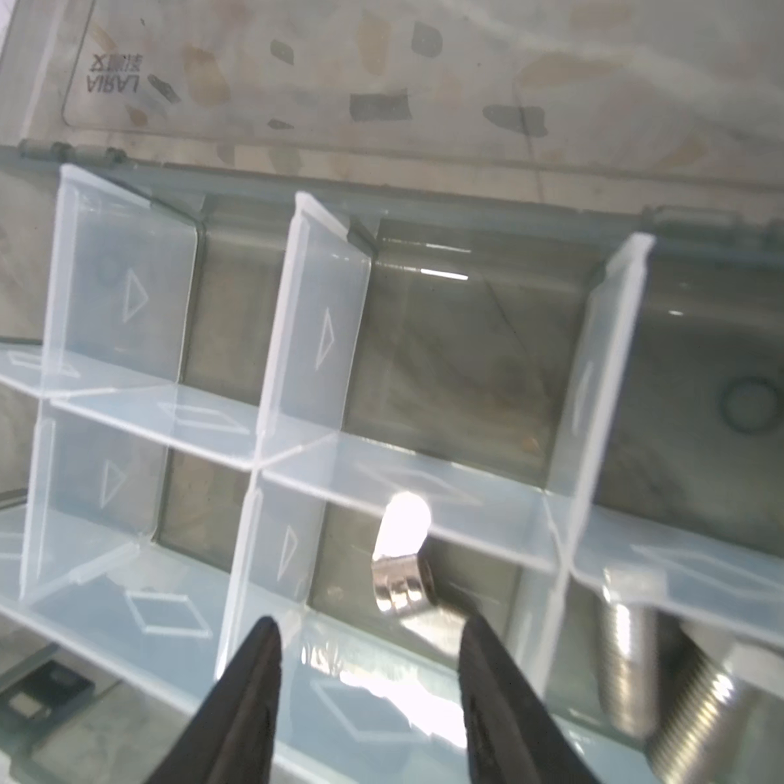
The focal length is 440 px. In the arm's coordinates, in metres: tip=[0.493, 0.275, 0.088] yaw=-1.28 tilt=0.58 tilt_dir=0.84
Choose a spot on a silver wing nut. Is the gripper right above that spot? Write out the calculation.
Silver wing nut: at (402, 569)
Going straight down, the gripper lands at: (422, 561)
Error right in the picture ≈ -0.006 m
Error up in the picture ≈ -0.002 m
Picture right, in the arm's axes = (cos(yaw), sin(yaw)) = (cos(-1.28), sin(-1.28)) = (0.287, -0.958)
Picture up, in the arm's axes = (-sin(yaw), cos(yaw)) = (0.958, 0.287)
Move = error right · picture right + error up · picture up = -0.006 · (0.287, -0.958) + (-0.002) · (0.958, 0.287) = (-0.004, 0.005) m
Target = tip + move = (0.493, 0.275) + (-0.004, 0.005) = (0.489, 0.280) m
Distance to move = √((-0.004)² + 0.005²) = 0.006 m
Lined up (within 0.02 m)? 0.006 < 0.02, so yes
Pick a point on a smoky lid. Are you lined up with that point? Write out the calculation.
Smoky lid: at (363, 80)
Going straight down, the gripper lands at: (422, 561)
Error right in the picture ≈ -0.022 m
Error up in the picture ≈ 0.153 m
Picture right, in the arm's axes = (cos(yaw), sin(yaw)) = (cos(-1.28), sin(-1.28)) = (0.287, -0.958)
Picture up, in the arm's axes = (-sin(yaw), cos(yaw)) = (0.958, 0.287)
Move = error right · picture right + error up · picture up = -0.022 · (0.287, -0.958) + 0.153 · (0.958, 0.287) = (0.140, 0.065) m
Target = tip + move = (0.493, 0.275) + (0.140, 0.065) = (0.633, 0.340) m
Distance to move = √(0.140² + 0.065²) = 0.154 m
Lined up (within 0.02 m)? 0.154 ≥ 0.02, so no
